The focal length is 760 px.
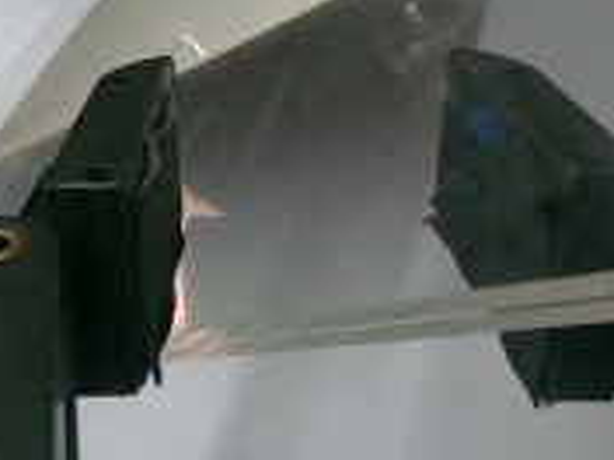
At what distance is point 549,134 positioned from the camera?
0.08 metres

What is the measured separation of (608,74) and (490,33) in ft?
0.14

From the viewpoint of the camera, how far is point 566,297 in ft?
0.24

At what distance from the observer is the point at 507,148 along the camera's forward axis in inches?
3.52

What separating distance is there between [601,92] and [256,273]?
0.10m

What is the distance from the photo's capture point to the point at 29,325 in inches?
2.61

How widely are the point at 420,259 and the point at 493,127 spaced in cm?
9.8

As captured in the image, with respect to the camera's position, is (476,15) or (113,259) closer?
(113,259)

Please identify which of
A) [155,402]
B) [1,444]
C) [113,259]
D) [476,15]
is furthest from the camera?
[476,15]

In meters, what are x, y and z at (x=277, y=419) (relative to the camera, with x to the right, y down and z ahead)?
(-0.007, 0.041, 0.171)

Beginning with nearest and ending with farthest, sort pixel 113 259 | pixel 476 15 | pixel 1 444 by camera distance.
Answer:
pixel 1 444, pixel 113 259, pixel 476 15

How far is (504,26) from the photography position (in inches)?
9.03

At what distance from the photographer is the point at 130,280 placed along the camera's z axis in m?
0.09

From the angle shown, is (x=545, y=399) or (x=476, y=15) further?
(x=476, y=15)

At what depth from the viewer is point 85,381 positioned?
0.293ft

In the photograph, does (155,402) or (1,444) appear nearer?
(1,444)

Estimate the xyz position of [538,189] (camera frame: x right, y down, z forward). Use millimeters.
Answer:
(25, -4, 83)

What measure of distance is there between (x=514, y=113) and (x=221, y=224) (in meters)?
0.15

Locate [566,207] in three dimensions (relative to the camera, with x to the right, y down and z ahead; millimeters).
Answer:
(27, -2, 79)

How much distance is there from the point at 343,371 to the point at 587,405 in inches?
2.01

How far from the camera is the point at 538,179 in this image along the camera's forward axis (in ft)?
0.27

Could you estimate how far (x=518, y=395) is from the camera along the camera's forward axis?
155 millimetres

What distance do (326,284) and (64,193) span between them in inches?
4.85
